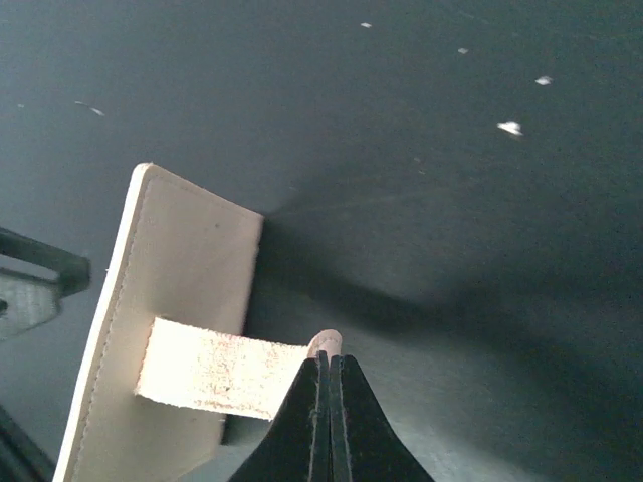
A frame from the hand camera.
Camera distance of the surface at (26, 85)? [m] 0.341 m
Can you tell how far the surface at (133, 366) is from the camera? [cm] 10.8 cm
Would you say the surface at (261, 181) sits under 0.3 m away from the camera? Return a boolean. True
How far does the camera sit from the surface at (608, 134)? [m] 0.119 m
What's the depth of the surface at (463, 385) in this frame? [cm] 12.8 cm
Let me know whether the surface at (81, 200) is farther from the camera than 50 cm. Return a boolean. False
